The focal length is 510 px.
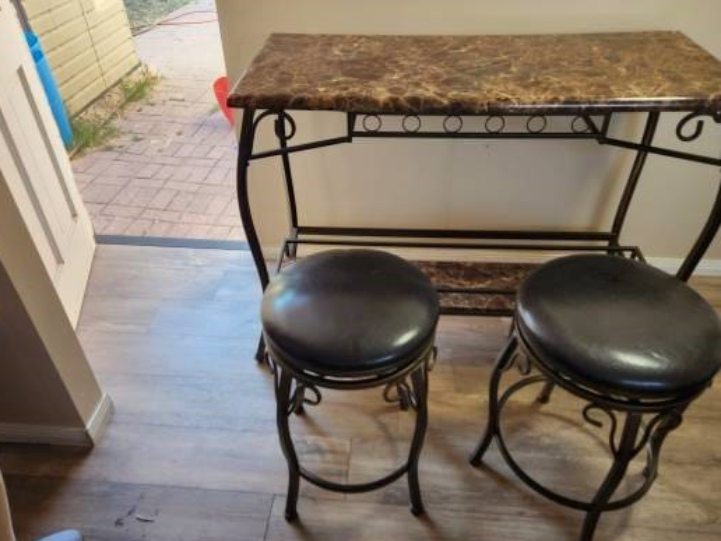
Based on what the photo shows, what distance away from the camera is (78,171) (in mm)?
2904

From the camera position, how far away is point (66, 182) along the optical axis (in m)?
2.05

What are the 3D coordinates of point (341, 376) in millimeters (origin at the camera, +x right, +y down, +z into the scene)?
(-37, 208, 993)

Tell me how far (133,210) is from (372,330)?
6.57 ft

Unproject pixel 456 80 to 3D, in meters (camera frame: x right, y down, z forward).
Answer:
(0.24, -0.47, 1.25)

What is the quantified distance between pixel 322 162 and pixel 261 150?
229 millimetres

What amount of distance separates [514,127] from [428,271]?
58cm

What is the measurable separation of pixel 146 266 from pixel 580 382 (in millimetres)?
1813

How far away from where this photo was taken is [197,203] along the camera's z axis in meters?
2.61

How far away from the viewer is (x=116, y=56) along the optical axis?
3.88 m

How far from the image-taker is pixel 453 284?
176 centimetres

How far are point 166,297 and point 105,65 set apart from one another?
2.60 m

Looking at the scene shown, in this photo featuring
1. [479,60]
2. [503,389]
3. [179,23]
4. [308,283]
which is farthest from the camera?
[179,23]

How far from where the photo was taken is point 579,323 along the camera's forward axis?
40.1 inches

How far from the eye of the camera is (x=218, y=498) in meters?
1.37

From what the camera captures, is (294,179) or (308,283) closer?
(308,283)

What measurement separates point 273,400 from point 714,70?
60.0 inches

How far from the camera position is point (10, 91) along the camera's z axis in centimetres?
169

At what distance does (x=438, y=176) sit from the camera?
1.88m

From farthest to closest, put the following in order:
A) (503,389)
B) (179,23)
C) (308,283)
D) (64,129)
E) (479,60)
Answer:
(179,23), (64,129), (503,389), (479,60), (308,283)

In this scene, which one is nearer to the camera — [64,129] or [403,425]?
[403,425]

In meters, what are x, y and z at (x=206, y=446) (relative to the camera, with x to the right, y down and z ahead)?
(-0.46, 0.52, 1.50)
